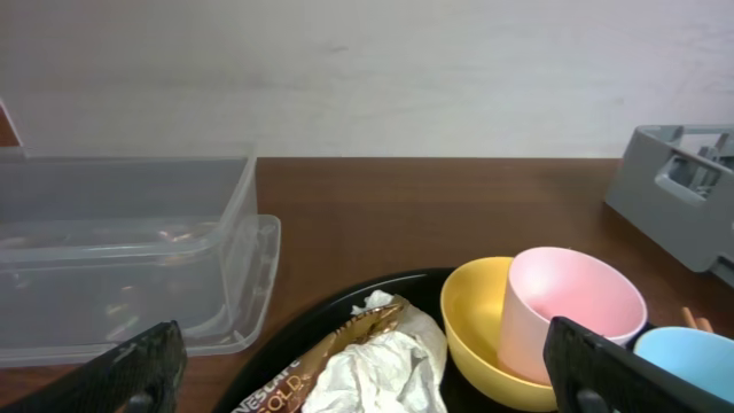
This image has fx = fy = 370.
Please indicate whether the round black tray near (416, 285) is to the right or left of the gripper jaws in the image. right
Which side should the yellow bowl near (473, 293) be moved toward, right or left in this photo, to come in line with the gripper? left
